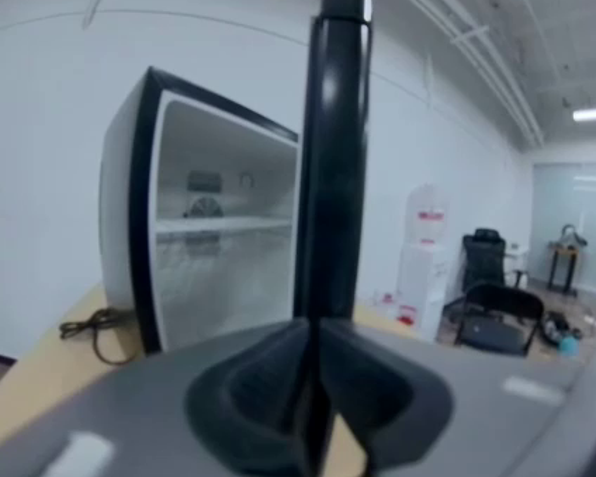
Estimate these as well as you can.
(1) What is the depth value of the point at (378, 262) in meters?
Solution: Looks like 1.50m.
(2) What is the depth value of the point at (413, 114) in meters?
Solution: Looks like 1.47m.
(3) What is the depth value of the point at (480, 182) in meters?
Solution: Looks like 2.11m.
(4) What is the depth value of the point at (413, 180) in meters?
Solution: Looks like 1.55m.
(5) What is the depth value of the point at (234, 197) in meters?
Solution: Looks like 0.53m.
